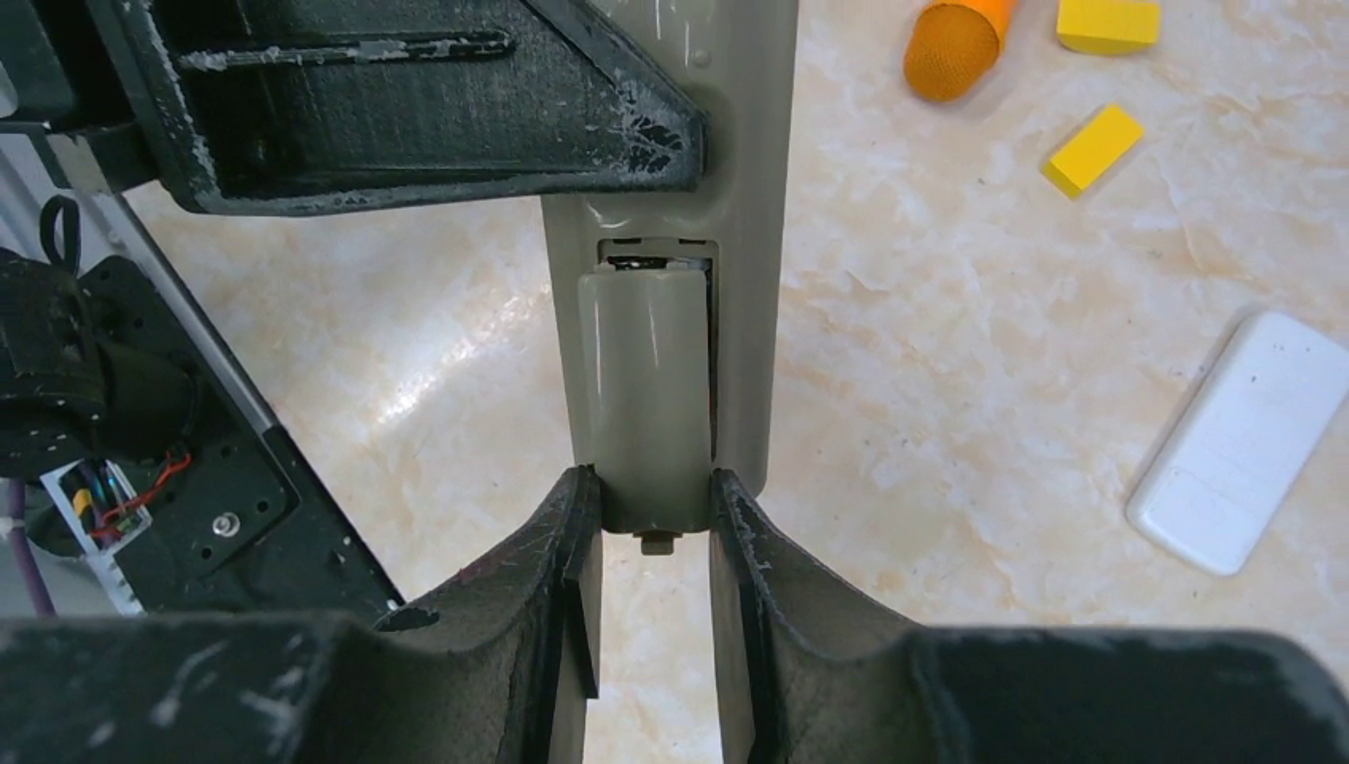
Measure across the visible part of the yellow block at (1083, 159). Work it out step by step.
Actual size ≈ 5.4 cm
Edges: (1056, 185), (1129, 116)
Apparent size = √((1129 - 1056)² + (185 - 116)²) = 100 px
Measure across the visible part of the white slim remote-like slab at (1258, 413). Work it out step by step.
Actual size ≈ 13.3 cm
Edges: (1174, 551), (1311, 329)
Apparent size = √((1311 - 1174)² + (551 - 329)²) = 261 px
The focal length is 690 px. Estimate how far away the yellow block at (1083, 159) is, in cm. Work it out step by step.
Depth = focal length · actual size / apparent size = 690 · 5.4 / 100 = 37.3 cm
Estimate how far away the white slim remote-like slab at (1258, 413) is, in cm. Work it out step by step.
Depth = focal length · actual size / apparent size = 690 · 13.3 / 261 = 35.2 cm
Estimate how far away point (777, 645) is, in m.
0.064
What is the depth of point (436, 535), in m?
0.381
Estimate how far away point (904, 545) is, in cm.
35.9
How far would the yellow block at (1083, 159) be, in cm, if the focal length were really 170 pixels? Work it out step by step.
Depth = focal length · actual size / apparent size = 170 · 5.4 / 100 = 9.2 cm
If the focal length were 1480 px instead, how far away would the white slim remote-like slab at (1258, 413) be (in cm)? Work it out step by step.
Depth = focal length · actual size / apparent size = 1480 · 13.3 / 261 = 75.4 cm
